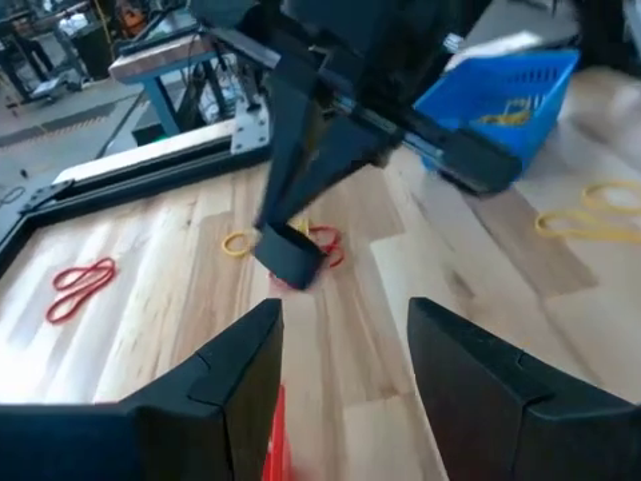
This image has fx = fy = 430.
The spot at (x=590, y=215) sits 32.4 centimeters from the camera.
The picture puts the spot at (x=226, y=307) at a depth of 34.6 centimeters.
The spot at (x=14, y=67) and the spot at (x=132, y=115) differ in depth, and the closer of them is the spot at (x=132, y=115).
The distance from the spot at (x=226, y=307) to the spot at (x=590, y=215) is 28.7 centimeters.
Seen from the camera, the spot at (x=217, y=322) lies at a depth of 33.6 centimeters.
